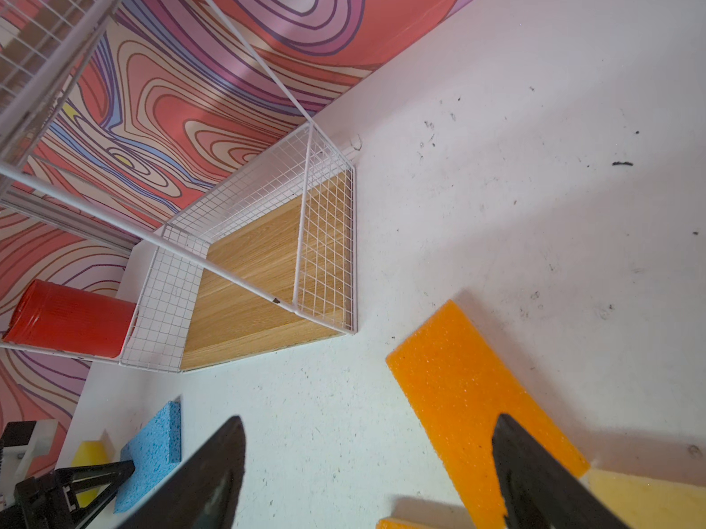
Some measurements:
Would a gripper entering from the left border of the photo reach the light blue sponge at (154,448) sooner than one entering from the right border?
yes
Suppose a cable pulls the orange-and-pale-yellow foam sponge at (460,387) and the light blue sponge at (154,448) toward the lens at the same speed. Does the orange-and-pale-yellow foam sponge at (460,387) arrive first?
yes
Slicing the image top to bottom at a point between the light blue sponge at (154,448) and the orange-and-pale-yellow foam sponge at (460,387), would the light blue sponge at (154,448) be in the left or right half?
left
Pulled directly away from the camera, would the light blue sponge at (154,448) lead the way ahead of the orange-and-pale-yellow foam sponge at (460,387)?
yes
